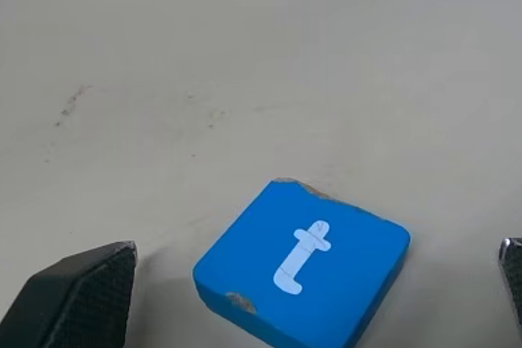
Q: i wonder if the block is wider than 0.7 in
Return a boolean.
A: True
